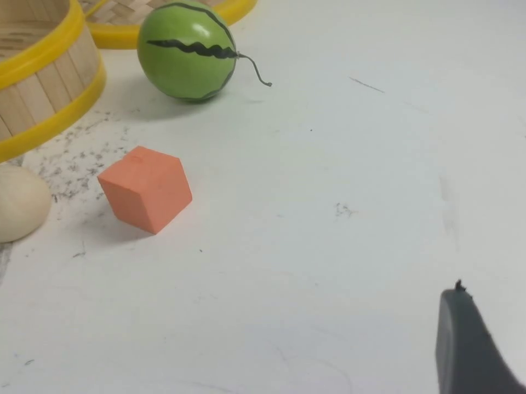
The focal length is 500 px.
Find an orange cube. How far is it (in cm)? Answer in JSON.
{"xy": [146, 187], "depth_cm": 29.1}
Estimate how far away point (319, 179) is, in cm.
33.6
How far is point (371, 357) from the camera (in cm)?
23.9
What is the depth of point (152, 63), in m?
0.380
